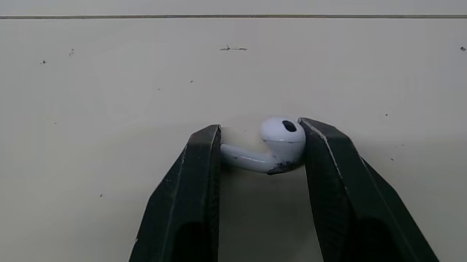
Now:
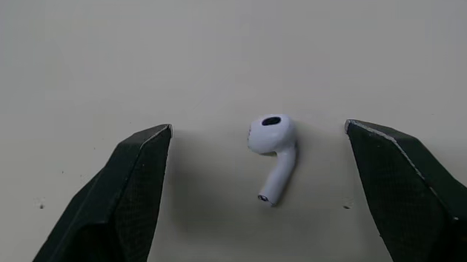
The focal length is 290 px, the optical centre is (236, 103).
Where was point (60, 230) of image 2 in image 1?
on the gripper
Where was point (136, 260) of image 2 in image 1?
on the gripper
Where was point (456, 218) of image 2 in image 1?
on the gripper
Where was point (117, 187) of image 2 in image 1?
on the gripper
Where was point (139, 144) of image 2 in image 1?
on the gripper
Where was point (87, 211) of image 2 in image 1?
on the gripper
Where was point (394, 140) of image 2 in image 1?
on the gripper
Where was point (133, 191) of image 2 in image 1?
on the gripper
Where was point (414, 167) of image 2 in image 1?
on the gripper
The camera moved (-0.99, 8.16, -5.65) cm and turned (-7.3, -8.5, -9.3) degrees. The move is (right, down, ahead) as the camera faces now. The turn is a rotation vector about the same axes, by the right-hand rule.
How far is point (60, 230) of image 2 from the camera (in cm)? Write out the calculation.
Match in image 1: it moves with the camera, so can't triangulate
Depth by eye ≈ 5.8 cm
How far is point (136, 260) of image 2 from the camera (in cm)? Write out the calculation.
Match in image 1: it moves with the camera, so can't triangulate
Depth by eye ≈ 6.7 cm
